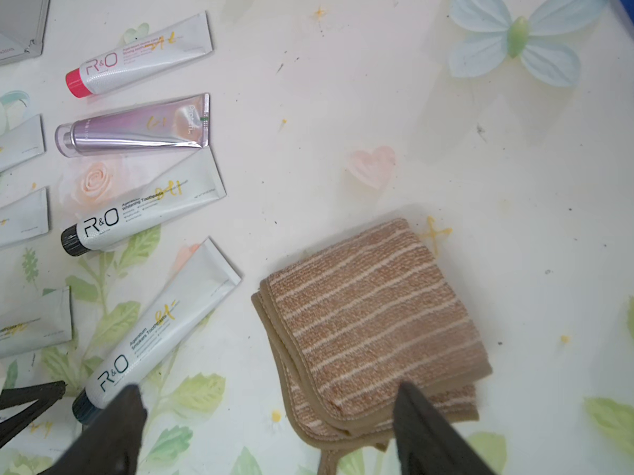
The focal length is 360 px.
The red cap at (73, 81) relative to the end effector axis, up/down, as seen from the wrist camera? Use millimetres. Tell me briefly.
13 mm up relative to the gripper axis.

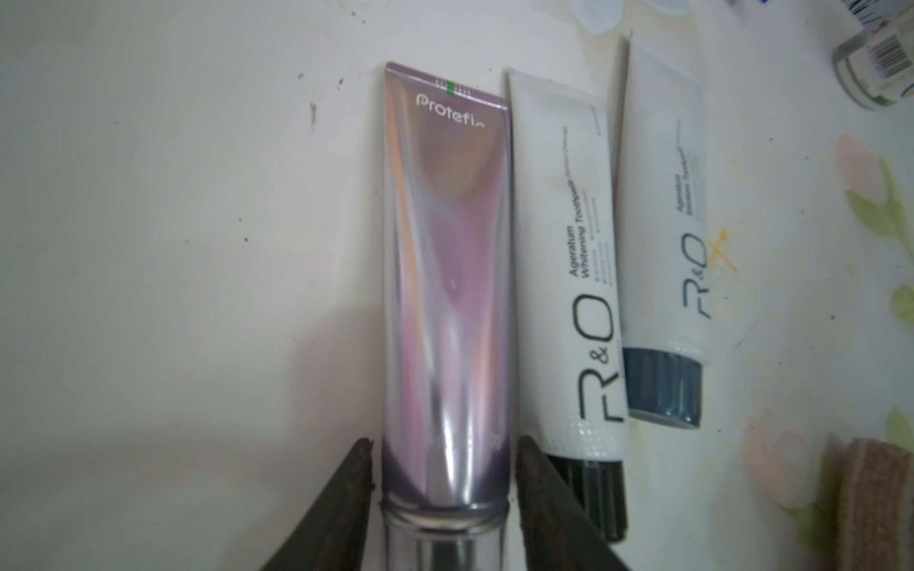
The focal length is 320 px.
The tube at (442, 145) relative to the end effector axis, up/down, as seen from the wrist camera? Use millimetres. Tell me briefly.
77 mm up relative to the gripper axis.

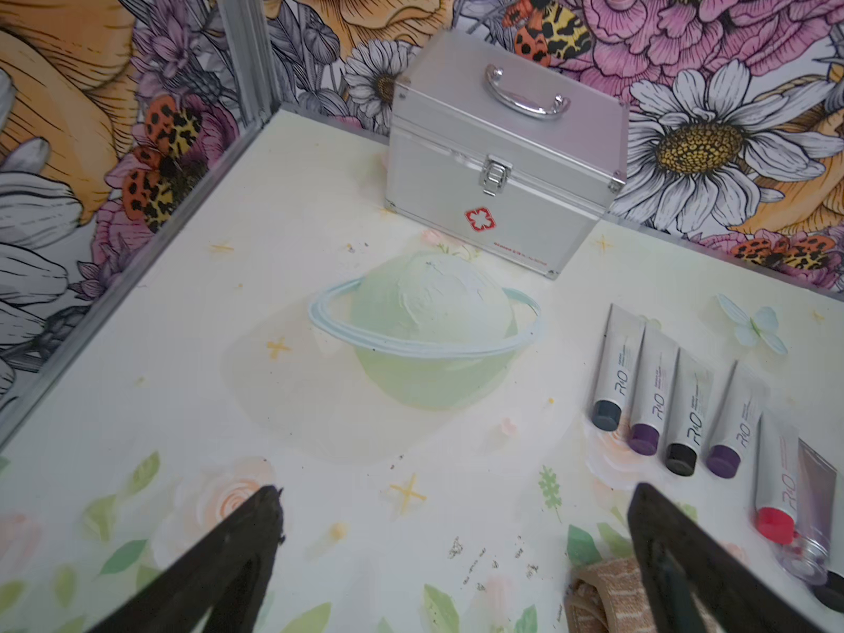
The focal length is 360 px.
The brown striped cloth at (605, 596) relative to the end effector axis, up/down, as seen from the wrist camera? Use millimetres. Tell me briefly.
228 mm down relative to the gripper axis.

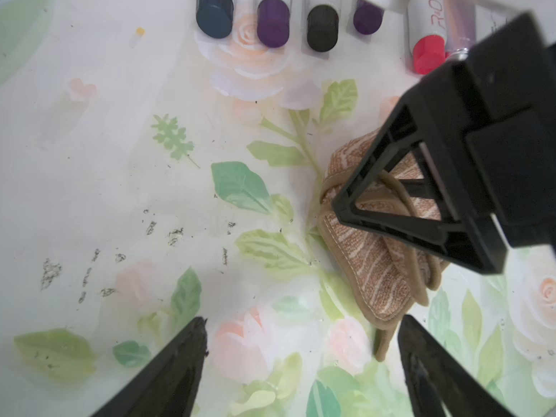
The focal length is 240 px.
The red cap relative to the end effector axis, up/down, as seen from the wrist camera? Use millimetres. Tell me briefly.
101 mm up relative to the gripper axis.

